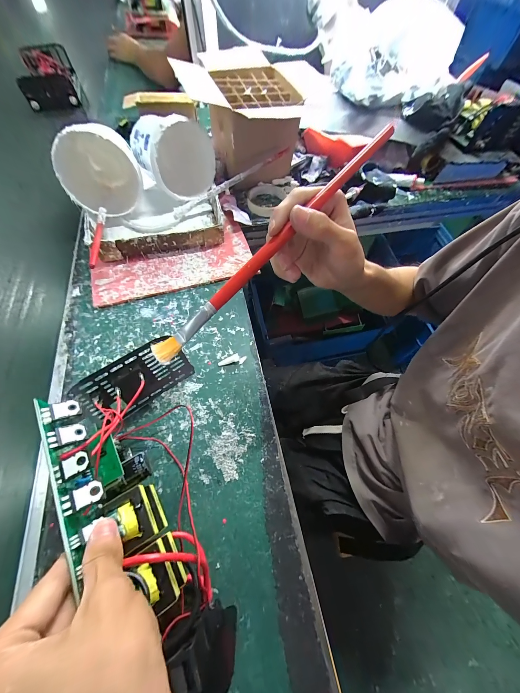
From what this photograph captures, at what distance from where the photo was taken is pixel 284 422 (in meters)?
0.513

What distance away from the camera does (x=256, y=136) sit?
1.439 ft

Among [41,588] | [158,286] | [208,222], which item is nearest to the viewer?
[41,588]

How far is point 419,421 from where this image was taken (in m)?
0.340

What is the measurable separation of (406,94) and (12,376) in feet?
7.222

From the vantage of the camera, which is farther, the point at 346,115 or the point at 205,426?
the point at 346,115

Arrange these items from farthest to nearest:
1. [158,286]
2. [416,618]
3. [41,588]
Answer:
[416,618]
[158,286]
[41,588]

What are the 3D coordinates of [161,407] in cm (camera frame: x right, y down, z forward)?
(-13.1, 8.2, 31.9)

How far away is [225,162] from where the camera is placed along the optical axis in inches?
20.36

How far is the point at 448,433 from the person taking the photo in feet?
0.944

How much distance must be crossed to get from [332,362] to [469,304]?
932 mm

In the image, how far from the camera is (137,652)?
0.102 meters

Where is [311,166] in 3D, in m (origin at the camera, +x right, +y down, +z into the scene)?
(0.122, -0.428, 0.567)

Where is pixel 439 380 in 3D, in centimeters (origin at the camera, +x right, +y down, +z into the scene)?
(23.3, 4.4, 31.2)

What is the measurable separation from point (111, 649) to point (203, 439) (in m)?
0.202

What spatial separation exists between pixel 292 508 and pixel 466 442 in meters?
0.203

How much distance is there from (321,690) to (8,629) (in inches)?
10.72

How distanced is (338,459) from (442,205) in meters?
0.624

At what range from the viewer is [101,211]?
1.405 feet

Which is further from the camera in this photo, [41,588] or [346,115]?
[346,115]

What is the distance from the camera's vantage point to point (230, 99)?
0.443 meters

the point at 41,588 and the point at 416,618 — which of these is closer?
the point at 41,588

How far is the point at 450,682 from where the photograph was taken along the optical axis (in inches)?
28.76
